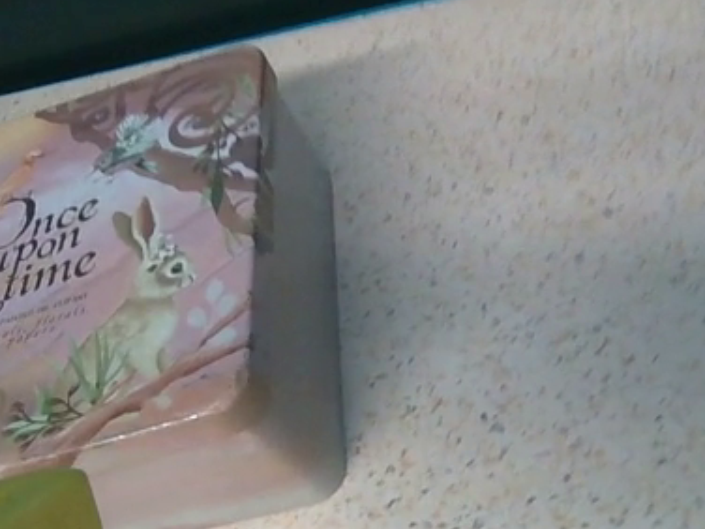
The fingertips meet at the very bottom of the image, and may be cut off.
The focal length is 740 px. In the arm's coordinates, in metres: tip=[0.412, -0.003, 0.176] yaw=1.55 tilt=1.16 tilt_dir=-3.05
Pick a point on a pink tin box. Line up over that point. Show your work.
Pink tin box: at (81, 312)
Spot straight below the gripper: below the image
Error right in the image ≈ -0.152 m
Error up in the image ≈ 0.104 m
Image right, in the arm's axes = (cos(yaw), sin(yaw)) = (cos(1.55), sin(1.55)) = (0.021, 1.000)
Image up, in the arm's axes = (-sin(yaw), cos(yaw)) = (-1.000, 0.021)
Move = error right × image right + error up × image up = -0.152 × (0.021, 1.000) + 0.104 × (-1.000, 0.021) = (-0.107, -0.150) m
Target = tip + move = (0.412, -0.003) + (-0.107, -0.150) = (0.305, -0.153) m
Distance to move = √((-0.107)² + (-0.150)²) = 0.184 m
Lined up to begin with (within 0.02 m)? 0.184 ≥ 0.02, so no
